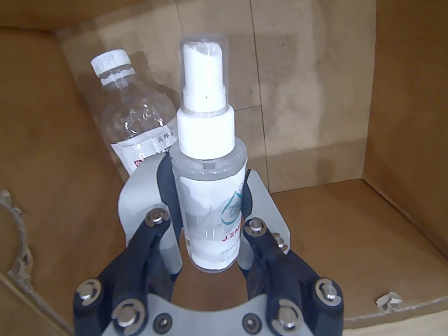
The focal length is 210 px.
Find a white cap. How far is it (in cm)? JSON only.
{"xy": [205, 115], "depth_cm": 8.9}
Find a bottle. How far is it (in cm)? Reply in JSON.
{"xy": [209, 159], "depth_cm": 9.9}
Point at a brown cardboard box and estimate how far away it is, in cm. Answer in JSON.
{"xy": [365, 85], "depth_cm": 20.2}
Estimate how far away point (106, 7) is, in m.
0.158
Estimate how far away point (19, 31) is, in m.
0.144
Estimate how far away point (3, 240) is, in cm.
11.5
